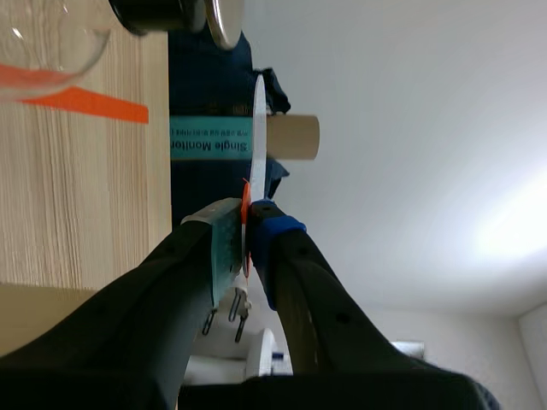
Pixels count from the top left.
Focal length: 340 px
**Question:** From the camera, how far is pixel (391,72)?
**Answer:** 92.8 centimeters.

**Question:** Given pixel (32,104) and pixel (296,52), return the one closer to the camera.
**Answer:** Pixel (32,104).

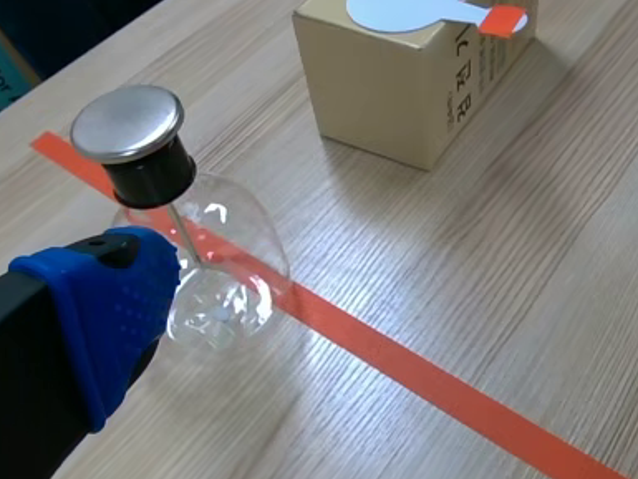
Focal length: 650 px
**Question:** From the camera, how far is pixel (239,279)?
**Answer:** 35.6 centimeters.

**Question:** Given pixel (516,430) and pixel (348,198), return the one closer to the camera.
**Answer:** Pixel (516,430).

